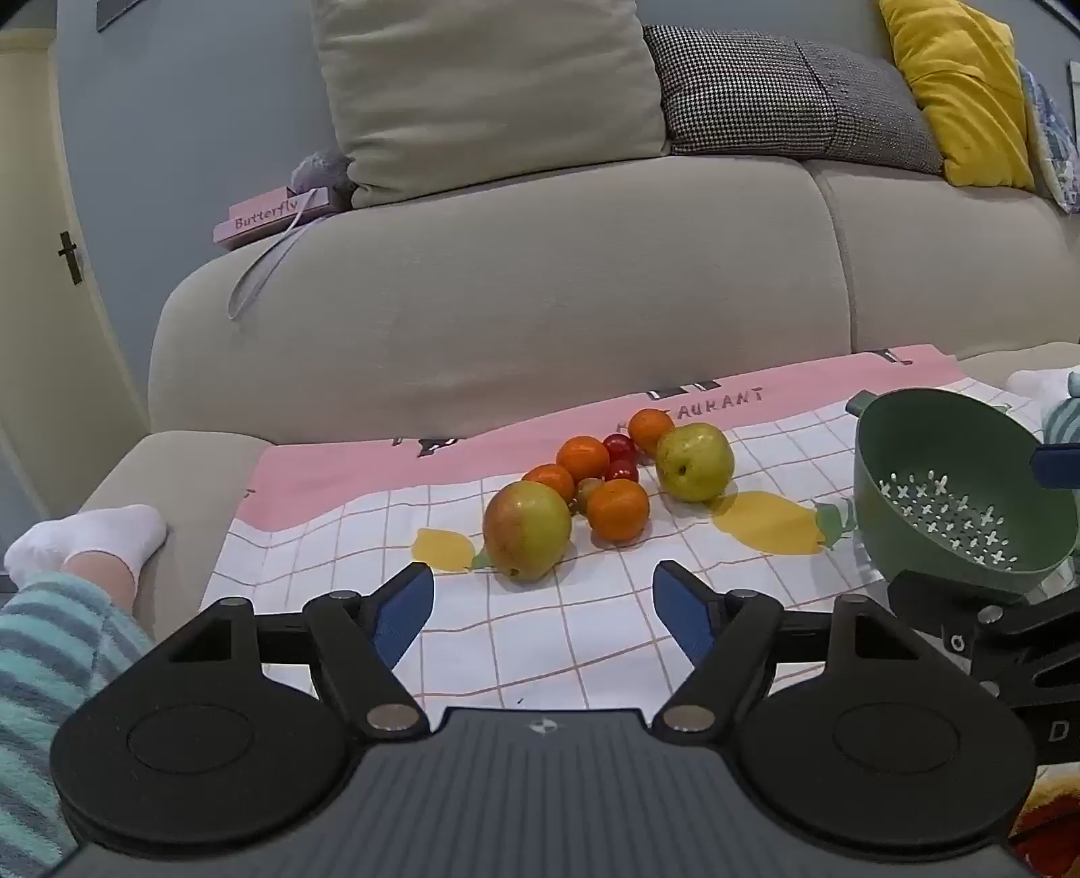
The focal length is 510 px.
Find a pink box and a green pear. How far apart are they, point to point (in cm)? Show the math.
Pink box: pixel (268, 221), depth ≈ 56.0 cm
Green pear: pixel (695, 461), depth ≈ 35.9 cm
Offset across the image ≈ 58.0 cm
Depth offset = 56.0 − 35.9 = 20.1 cm
Straight-line distance = √(offset across the image² + depth offset²) = √(58.0² + 20.1²) = 61.4 cm
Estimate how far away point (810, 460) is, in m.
0.402
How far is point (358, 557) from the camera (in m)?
0.390
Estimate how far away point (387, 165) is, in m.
0.524
